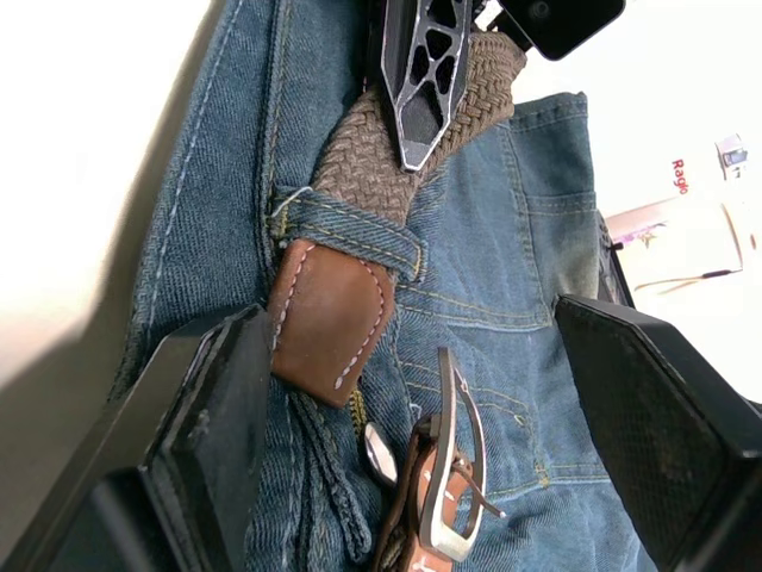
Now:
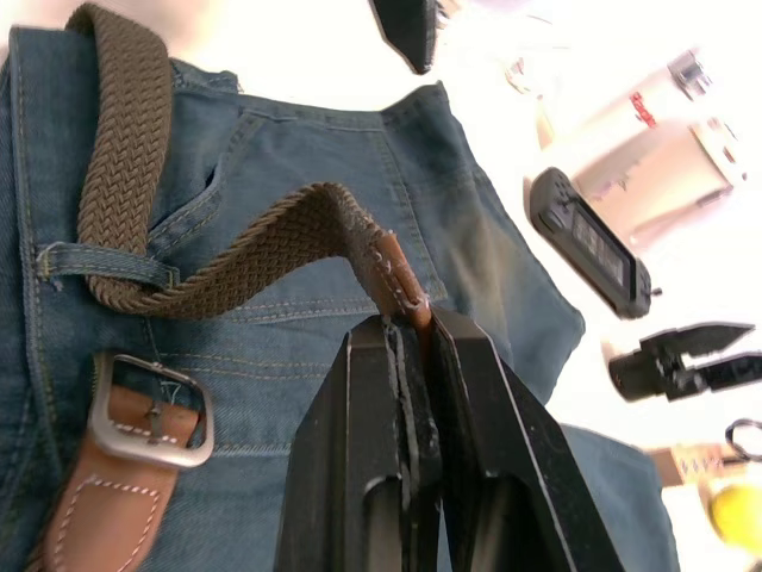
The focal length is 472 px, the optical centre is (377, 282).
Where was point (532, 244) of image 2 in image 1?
hidden
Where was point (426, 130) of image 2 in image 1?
[558, 142]
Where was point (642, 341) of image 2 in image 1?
hidden
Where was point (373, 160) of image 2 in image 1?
[502, 157]
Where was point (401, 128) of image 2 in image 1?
[529, 130]
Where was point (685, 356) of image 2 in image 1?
hidden
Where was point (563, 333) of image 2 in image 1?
hidden
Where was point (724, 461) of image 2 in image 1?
hidden
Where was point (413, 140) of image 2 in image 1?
[537, 147]
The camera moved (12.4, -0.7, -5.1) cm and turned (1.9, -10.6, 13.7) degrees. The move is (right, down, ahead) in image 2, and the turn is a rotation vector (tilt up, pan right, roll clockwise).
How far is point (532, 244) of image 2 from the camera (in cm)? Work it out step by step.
Match in image 1: hidden, so can't triangulate
Estimated depth ≈ 50.5 cm
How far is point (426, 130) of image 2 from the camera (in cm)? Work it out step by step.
Match in image 1: (558, 142)
Lens distortion: small
Corrected for the turn = (558, 142) rotated by (-1.9, 10.6, -13.7) degrees = (622, 95)
Disparity in x = 622 − 426 = 196 px
Pixels from centre = 622 − 377 = 245 px
Depth = (focal length × move right − pixels from centre × move ahead) / disparity = (472 × 12.4 − 245 × (-5.1)) / 196 = (5852.8 − (-1249.5)) / 196 = 7102.3 / 196 = 36.2 cm
